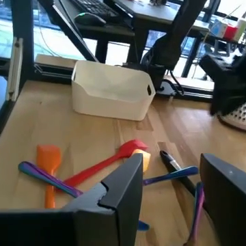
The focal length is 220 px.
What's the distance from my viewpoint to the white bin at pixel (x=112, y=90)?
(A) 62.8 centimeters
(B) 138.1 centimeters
A

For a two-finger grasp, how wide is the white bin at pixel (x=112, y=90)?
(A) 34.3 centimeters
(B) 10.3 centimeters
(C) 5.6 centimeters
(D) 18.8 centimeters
D

